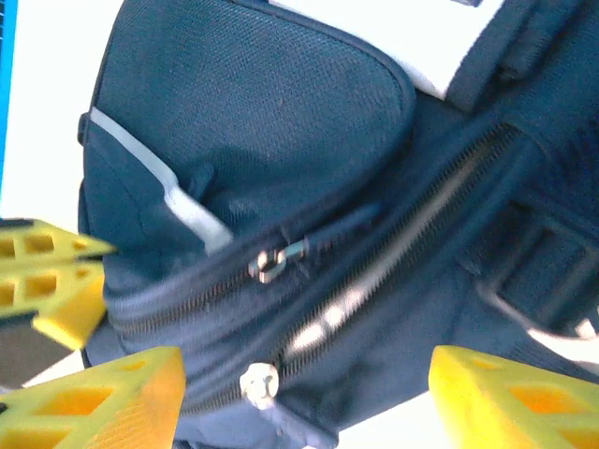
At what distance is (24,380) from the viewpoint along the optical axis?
0.152 meters

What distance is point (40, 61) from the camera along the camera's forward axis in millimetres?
493

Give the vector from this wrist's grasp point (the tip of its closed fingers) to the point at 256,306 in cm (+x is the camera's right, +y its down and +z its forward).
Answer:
(-1.6, -0.9, 2.9)

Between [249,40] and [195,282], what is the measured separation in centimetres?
12.2

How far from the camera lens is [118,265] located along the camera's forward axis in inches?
5.65

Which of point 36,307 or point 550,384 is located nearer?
point 550,384

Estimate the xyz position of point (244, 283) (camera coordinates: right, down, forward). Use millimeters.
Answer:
(-19, 19, 122)

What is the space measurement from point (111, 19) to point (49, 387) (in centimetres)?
45.1

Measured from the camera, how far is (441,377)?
0.087 meters

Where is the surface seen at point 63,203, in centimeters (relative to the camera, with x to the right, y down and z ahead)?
(-29.6, -3.1, 45.2)

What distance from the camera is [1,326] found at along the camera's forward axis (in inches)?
4.97

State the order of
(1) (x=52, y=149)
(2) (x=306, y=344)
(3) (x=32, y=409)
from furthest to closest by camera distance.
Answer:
(1) (x=52, y=149) → (2) (x=306, y=344) → (3) (x=32, y=409)

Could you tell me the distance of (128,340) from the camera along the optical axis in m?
0.131

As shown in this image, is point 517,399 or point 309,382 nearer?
point 517,399

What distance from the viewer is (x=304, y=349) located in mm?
119

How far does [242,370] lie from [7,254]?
112 millimetres

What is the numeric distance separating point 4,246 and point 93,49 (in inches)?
14.43

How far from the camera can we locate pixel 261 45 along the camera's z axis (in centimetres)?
17.2

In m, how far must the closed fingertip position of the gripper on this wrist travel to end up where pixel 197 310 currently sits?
0.048

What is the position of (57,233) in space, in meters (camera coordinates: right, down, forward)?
(-0.106, 0.002, 0.158)

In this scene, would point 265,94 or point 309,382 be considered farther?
point 265,94

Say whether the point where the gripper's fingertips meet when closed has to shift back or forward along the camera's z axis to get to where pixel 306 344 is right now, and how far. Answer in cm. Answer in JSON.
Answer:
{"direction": "forward", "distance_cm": 2.6}

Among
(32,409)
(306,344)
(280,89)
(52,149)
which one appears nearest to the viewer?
(32,409)

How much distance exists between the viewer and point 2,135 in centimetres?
55.6

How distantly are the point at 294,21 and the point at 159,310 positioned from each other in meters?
0.134

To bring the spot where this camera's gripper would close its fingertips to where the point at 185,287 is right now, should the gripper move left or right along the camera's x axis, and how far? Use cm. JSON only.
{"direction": "left", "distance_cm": 4.0}
